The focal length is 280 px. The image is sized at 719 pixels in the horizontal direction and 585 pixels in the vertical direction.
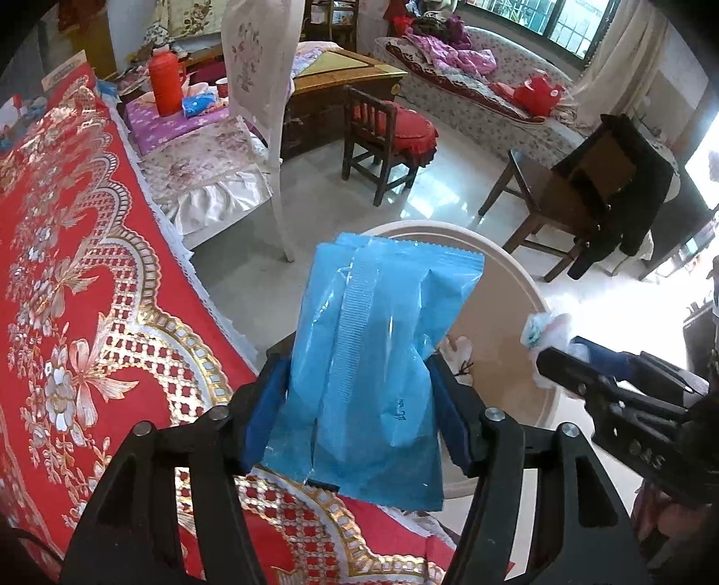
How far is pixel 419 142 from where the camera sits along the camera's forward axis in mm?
1035

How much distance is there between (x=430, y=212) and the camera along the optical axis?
4.516 feet

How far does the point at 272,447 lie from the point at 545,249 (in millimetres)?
1434

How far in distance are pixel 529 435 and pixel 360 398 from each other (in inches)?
2.41

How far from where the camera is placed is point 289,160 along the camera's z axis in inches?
55.31

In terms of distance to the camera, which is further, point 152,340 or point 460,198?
point 460,198

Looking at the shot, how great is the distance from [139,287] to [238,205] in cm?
57.7

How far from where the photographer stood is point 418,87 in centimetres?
184.0

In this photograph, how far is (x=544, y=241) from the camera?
1.419 meters

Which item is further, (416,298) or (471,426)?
(416,298)

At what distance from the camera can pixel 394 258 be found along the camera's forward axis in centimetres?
10.4

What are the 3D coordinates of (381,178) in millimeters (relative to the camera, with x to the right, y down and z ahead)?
(118, -519, 1162)

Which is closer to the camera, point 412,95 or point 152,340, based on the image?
point 152,340

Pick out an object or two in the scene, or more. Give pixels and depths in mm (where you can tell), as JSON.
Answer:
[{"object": "blue wrapper", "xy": [373, 360], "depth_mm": 97}, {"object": "red tabletop", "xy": [90, 293]}]

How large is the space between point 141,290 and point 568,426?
0.253 m

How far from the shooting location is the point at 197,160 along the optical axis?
64.4 cm

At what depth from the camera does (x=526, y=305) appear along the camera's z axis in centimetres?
26.2

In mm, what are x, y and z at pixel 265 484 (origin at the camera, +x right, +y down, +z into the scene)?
(-50, 105, 122)
